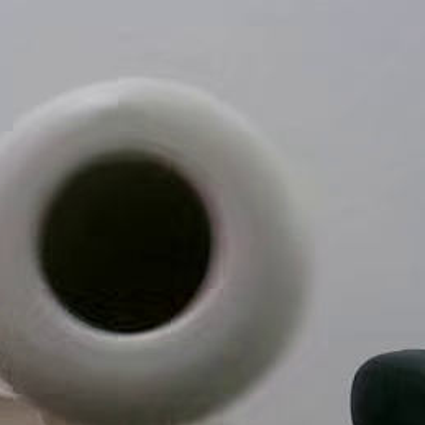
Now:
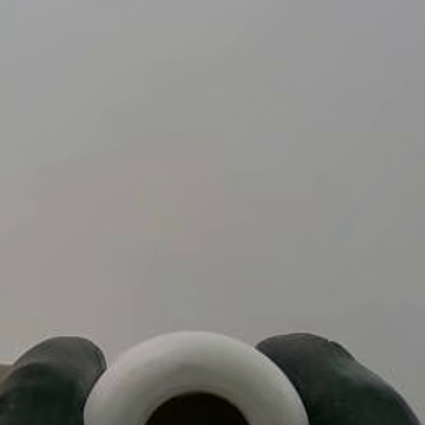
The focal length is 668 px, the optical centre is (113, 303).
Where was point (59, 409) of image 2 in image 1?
on the gripper
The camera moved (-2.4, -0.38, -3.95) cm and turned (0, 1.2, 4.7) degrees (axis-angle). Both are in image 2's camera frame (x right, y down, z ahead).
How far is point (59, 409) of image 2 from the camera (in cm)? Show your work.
Same point in image 1: it moves with the camera, so can't triangulate
Estimated depth ~ 7.2 cm
